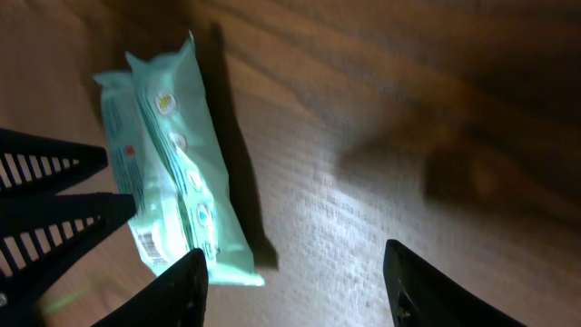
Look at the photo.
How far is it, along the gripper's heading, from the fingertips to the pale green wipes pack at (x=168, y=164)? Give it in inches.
2.4 inches

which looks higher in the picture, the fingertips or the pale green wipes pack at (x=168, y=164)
the pale green wipes pack at (x=168, y=164)

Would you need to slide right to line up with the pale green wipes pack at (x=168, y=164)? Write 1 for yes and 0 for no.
0

